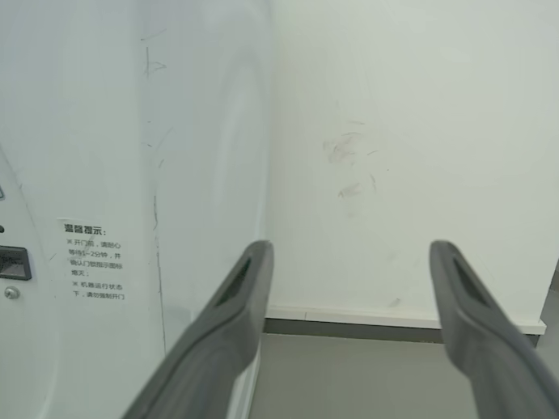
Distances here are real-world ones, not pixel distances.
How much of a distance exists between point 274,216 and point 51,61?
2.339 feet

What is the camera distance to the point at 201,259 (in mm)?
339

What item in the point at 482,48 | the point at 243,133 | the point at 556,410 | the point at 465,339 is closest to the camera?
the point at 556,410

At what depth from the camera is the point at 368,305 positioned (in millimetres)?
950

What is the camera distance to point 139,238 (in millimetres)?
241

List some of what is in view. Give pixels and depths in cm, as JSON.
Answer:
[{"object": "white wall", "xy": [436, 104], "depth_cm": 79.0}]

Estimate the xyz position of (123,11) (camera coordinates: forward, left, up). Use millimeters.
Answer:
(202, 72, 92)

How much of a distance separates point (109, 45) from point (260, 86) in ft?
1.28

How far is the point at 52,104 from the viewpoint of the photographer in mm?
221

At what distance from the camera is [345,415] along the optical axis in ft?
2.42

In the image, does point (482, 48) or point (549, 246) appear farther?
point (549, 246)

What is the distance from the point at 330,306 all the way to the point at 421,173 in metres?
0.39

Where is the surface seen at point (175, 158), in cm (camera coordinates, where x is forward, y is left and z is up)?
(26.1, 6.3, 3.1)

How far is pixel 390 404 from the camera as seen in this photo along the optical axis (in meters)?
0.76

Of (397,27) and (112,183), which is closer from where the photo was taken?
(112,183)

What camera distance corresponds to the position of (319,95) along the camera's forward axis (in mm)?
818

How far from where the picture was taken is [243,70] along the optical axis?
45.2 centimetres

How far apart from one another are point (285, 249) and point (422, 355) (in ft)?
1.36
